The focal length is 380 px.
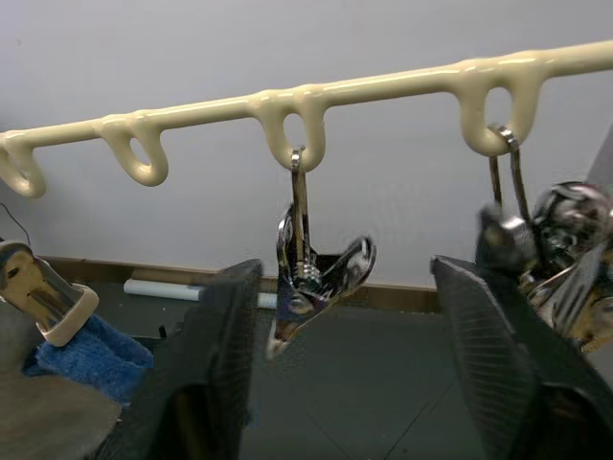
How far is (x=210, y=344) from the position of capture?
6.7 centimetres

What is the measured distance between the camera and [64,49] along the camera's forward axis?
752 mm

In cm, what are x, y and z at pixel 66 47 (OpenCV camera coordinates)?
(-48.8, -36.3, 75.0)

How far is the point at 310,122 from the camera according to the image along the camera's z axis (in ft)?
0.389

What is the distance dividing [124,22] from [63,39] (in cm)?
14.3

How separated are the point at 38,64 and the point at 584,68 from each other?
3.198 feet

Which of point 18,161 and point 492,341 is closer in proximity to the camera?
point 492,341

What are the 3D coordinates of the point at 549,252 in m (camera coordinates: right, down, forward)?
(0.064, 0.007, 0.099)

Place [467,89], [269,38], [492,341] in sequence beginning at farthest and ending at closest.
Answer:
1. [269,38]
2. [467,89]
3. [492,341]

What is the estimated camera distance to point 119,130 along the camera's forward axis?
128 millimetres

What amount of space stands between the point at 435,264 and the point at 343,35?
0.656m

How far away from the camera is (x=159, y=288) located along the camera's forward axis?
1.078m

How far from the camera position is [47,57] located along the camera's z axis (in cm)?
76.5

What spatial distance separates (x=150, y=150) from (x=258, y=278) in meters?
0.068

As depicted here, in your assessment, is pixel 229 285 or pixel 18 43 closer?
pixel 229 285

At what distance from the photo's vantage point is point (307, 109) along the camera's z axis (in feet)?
0.379

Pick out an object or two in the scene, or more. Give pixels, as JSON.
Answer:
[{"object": "free metal clip", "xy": [311, 278]}]

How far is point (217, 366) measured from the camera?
2.57 inches
